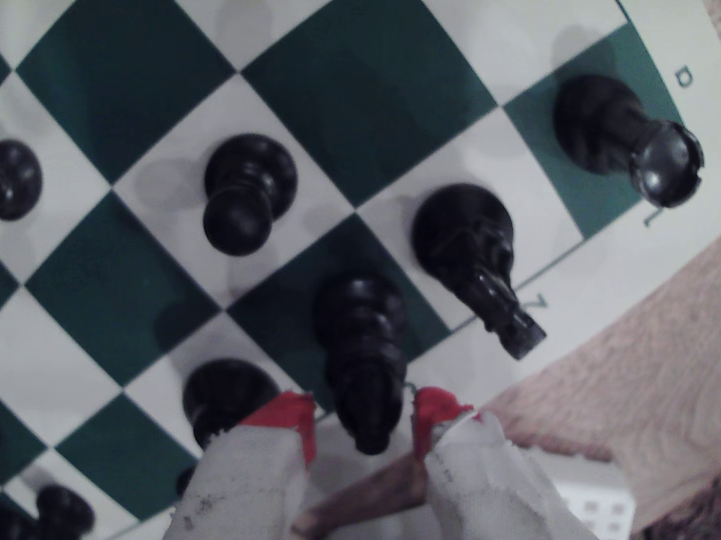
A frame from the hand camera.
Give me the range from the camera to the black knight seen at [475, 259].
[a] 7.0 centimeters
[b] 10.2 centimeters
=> b
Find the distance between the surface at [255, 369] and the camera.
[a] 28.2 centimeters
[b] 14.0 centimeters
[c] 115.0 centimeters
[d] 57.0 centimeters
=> b
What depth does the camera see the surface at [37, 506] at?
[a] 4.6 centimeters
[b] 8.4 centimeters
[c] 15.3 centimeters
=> c
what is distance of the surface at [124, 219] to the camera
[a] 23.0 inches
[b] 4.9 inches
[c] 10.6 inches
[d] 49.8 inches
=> b
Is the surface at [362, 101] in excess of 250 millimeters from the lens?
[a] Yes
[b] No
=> b
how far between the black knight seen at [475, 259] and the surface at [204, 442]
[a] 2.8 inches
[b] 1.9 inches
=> a
